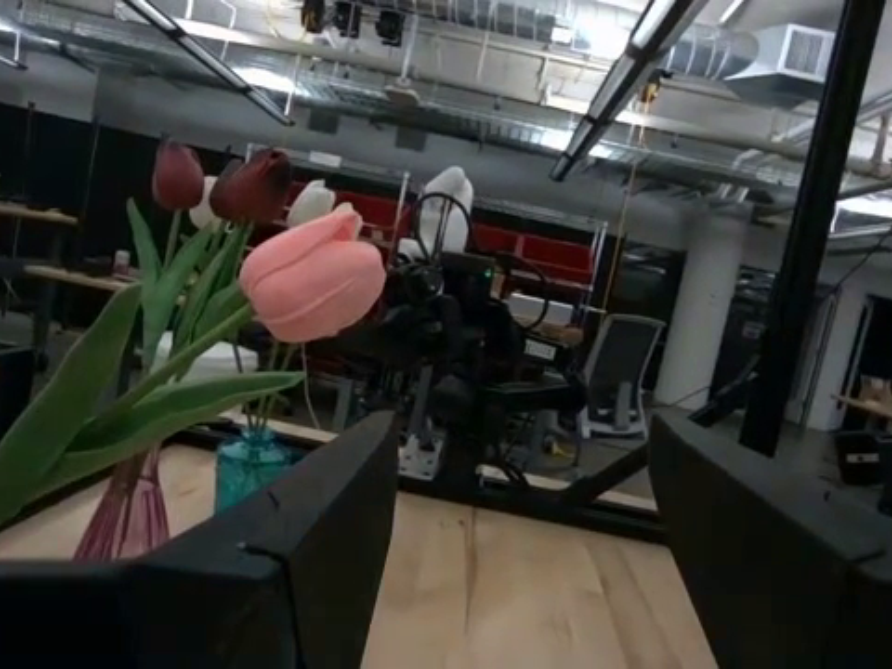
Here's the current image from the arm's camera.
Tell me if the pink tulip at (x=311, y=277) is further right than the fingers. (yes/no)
No
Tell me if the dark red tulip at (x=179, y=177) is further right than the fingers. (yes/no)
No
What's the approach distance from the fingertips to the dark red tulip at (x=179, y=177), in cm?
31.8 centimeters more.
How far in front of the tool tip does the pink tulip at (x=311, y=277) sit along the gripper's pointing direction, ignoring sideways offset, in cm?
8.7 centimeters along the approach axis.
